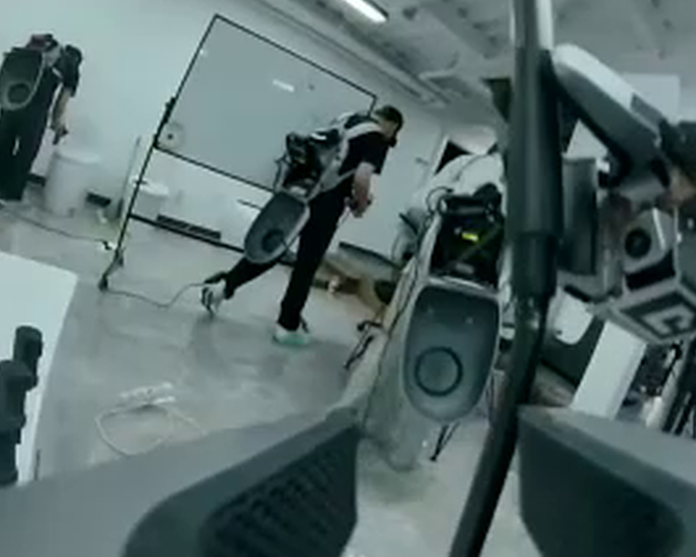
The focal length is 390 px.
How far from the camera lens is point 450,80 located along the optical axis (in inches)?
160.51

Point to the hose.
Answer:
(492,484)

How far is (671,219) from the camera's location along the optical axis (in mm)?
160

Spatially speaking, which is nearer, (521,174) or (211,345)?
(521,174)

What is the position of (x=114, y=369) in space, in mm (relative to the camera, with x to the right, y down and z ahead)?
(-955, 380, 1584)

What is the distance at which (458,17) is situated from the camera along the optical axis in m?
2.83

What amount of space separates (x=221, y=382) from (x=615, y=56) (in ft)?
10.29

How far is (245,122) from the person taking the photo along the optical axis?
2.27 metres

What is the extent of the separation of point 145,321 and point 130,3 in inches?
117.06

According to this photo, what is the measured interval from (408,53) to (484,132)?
5.192ft

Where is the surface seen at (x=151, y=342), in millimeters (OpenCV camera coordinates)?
(-935, 315, 1884)

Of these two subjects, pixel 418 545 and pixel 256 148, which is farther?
pixel 256 148

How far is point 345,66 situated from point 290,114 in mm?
2180

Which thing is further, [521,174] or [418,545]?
[418,545]

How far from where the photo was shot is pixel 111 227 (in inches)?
123.00

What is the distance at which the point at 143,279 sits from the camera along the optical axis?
2491mm

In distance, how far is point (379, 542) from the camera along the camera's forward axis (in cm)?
121.8

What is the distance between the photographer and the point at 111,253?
2653 millimetres
